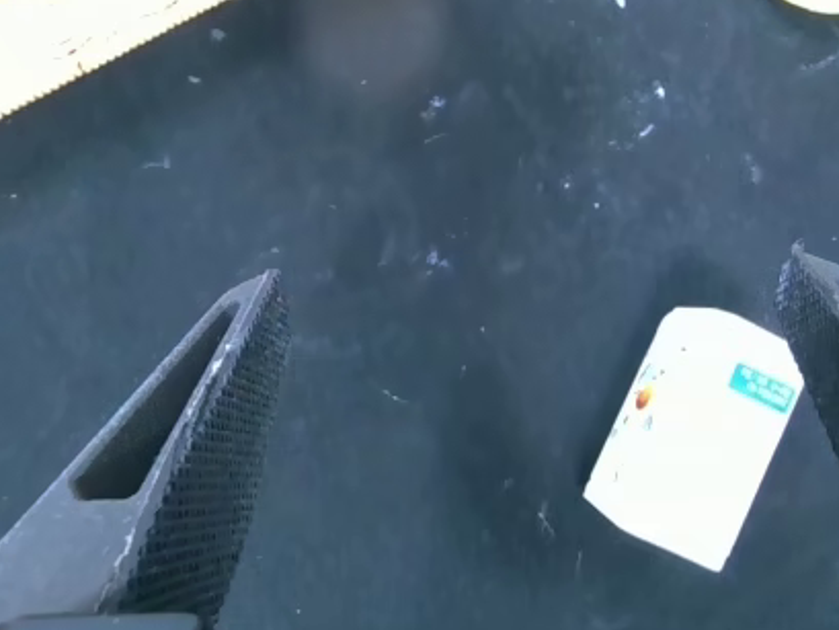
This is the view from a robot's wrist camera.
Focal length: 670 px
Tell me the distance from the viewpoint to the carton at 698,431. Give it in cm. approx. 22 cm
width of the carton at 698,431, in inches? approx. 2 in
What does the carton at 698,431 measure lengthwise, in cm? approx. 8 cm
